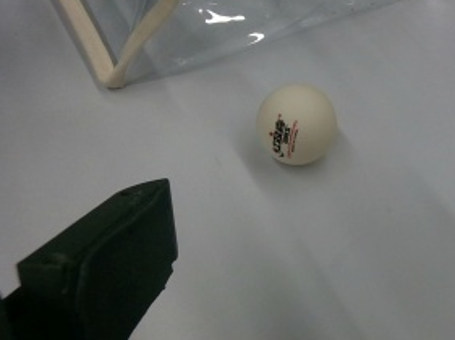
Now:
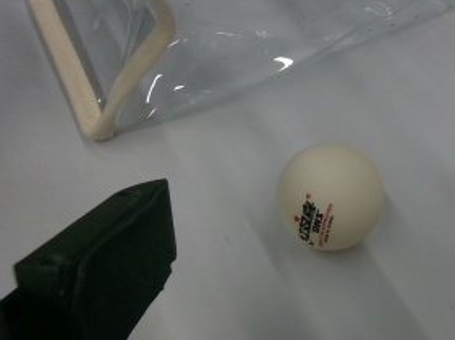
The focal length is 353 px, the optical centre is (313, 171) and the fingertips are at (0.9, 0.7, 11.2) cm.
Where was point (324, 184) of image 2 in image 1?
[291, 107]
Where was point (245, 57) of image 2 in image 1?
[231, 28]
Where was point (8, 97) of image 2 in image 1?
[33, 54]
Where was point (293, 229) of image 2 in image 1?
[269, 143]
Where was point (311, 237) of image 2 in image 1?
[282, 148]
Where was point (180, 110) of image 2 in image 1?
[179, 68]
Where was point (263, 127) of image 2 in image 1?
[246, 82]
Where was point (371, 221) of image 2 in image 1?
[328, 142]
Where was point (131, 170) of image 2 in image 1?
[139, 112]
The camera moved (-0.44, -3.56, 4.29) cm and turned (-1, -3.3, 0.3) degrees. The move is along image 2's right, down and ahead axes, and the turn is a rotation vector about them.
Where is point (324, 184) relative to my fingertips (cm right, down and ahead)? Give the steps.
In image 1: (291, 107)
Lens distortion: small
With the camera's turn undone = (291, 107) rotated by (1, 3.3, -0.3) degrees = (311, 101)
Shift in y = 101 − 184 = -83 px
Pixels from centre = 101 − 171 = -70 px
Depth = (focal length × move down − pixels from centre × move ahead) / shift = (353 × (-3.56) − (-70) × 4.29) / (-83) = (-1256.68 − (-300.3)) / (-83) = -956.38 / (-83) = 11.5 cm
Right of the camera = (x − centre x) × depth / focal length = (324 − 313) × 11.5 / 353 = 0.4 cm
Down from the camera = (y − centre y) × depth / focal length = (184 − 171) × 11.5 / 353 = 0.4 cm
From the fingertips = (right, down, depth) − fingertips = (0.4, 0.4, 11.5) − (0.9, 0.7, 11.2) = (-0.5, -0.3, 0.3) cm
Would the fingertips close on that exact spot? yes
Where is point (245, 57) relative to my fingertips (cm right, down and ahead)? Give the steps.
In image 1: (231, 28)
Lens distortion: small
With the camera's turn undone = (231, 28) rotated by (1, 3.3, -0.3) degrees = (251, 23)
Shift in y = 23 − 57 = -34 px
Pixels from centre = 23 − 171 = -148 px
Depth = (focal length × move down − pixels from centre × move ahead) / shift = (353 × (-3.56) − (-148) × 4.29) / (-34) = (-1256.68 − (-634.92)) / (-34) = -621.76 / (-34) = 18.3 cm
Right of the camera = (x − centre x) × depth / focal length = (245 − 313) × 18.3 / 353 = -3.5 cm
Down from the camera = (y − centre y) × depth / focal length = (57 − 171) × 18.3 / 353 = -5.9 cm
From the fingertips = (right, down, depth) − fingertips = (-3.5, -5.9, 18.3) − (0.9, 0.7, 11.2) = (-4.4, -6.6, 7.1) cm
Would the fingertips close on that exact spot? no
